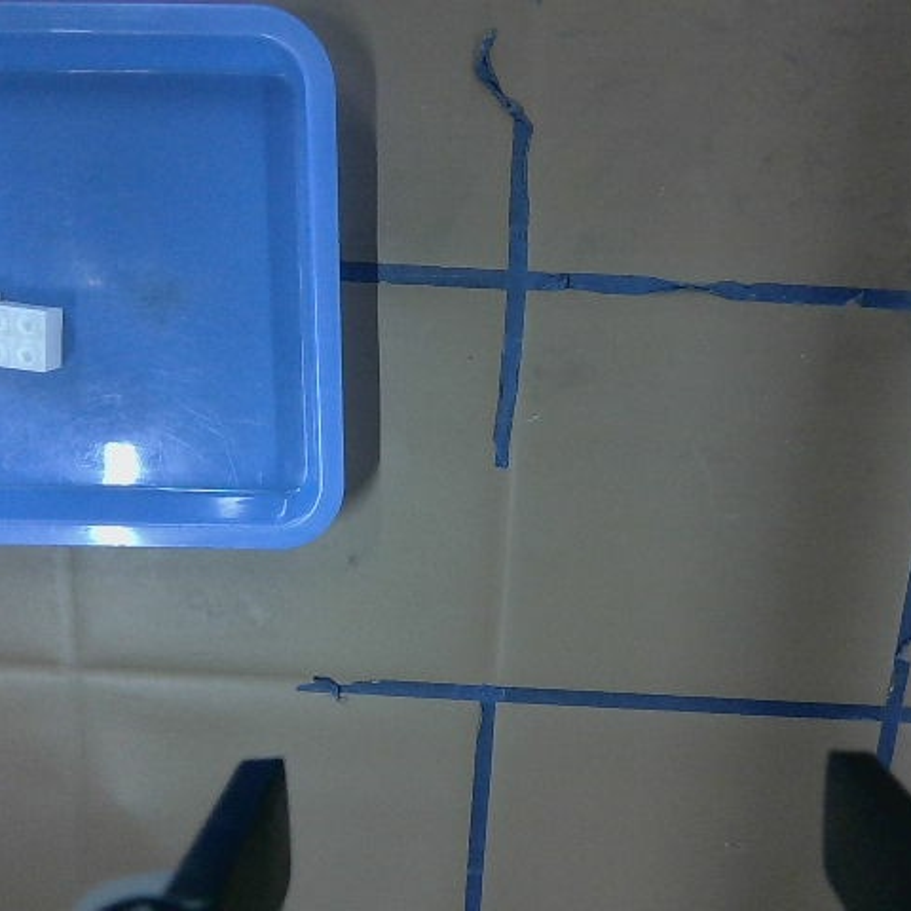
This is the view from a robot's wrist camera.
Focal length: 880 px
Q1. gripper to the white block near (19, 331): go left or go right?
A1. Left!

Q2. From the wrist camera, does the blue tray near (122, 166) show up left or right of the gripper?
A2. left

Q3. For this image, determine the depth of the blue tray. Round it.
A3. Somewhere near 0.45 meters.

Q4. How big a vertical shift, in the gripper's frame, aims the gripper at the blue tray? Round it.
A4. A correction of 0.17 meters up.

Q5. Should the arm shift up or down, in the image from its camera, to be aimed at the white block near (19, 331)?
A5. Up from the camera's view.

